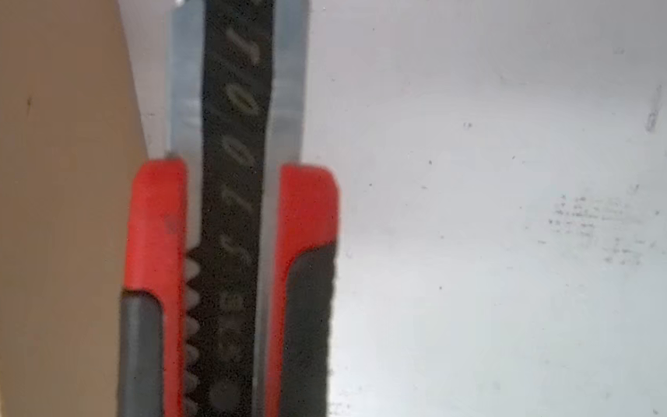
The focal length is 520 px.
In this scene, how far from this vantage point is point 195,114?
0.229 ft

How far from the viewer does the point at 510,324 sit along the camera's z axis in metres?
0.289

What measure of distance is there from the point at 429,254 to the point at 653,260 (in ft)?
0.339

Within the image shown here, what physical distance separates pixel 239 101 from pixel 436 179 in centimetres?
22.6

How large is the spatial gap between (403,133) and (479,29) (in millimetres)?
60

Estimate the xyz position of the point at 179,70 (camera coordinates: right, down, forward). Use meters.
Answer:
(-0.021, -0.017, 0.068)

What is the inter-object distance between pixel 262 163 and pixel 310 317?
2.1cm

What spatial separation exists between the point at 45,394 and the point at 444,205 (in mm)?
209

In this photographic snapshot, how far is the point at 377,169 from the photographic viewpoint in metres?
0.287

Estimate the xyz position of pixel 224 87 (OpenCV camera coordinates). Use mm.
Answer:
(-15, -15, 70)

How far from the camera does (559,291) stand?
289 mm

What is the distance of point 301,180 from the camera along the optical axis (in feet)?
0.233

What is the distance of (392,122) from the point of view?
28.7cm

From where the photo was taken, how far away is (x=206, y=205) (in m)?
0.071

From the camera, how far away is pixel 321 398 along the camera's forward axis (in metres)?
0.073

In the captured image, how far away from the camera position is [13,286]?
0.443 ft

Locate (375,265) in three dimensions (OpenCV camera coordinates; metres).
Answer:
(0.019, 0.029, 0.287)

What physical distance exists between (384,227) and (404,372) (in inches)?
2.84
